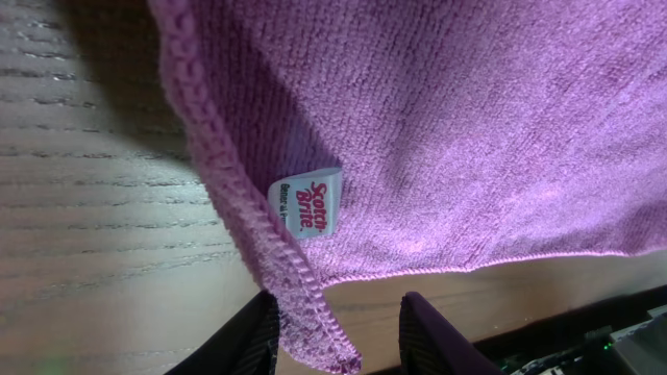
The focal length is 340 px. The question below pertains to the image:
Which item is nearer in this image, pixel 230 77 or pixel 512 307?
pixel 230 77

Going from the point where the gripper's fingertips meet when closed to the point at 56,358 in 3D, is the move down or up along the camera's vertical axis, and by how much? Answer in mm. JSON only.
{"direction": "down", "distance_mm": 29}

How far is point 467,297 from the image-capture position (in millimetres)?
218

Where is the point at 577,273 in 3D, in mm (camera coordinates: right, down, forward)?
(190, 67, 263)

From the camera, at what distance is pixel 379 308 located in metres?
0.184

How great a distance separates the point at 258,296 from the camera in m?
0.087

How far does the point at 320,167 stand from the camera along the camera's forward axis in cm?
9.3

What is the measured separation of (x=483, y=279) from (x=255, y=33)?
0.192 m

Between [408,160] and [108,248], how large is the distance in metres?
0.088

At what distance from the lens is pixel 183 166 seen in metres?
0.082

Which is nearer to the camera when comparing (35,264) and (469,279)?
(35,264)

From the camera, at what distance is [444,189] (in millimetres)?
117

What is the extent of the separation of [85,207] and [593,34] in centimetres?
13.7

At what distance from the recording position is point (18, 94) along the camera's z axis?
0.060m

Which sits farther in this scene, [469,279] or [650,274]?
[650,274]

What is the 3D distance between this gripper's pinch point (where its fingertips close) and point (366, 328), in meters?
0.116

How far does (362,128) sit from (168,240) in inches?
2.53

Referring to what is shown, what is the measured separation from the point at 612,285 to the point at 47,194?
45.2cm

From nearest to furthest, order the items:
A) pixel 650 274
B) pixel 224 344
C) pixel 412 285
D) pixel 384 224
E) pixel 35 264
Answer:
pixel 224 344
pixel 35 264
pixel 384 224
pixel 412 285
pixel 650 274

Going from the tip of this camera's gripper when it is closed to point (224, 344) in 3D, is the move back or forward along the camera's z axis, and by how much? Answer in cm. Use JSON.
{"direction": "back", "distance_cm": 3.2}

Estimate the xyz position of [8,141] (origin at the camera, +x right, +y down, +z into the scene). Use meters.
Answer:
(-0.064, -0.009, 0.065)

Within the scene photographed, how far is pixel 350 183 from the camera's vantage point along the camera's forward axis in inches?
3.96

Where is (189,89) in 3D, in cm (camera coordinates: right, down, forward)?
(-2.8, -1.9, 6.3)

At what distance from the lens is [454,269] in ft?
0.538

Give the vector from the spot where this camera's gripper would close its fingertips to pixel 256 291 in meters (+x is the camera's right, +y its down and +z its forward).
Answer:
(-0.030, 0.007, 0.038)

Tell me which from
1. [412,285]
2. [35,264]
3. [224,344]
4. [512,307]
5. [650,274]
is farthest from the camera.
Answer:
[650,274]

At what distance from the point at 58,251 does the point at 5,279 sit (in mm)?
17
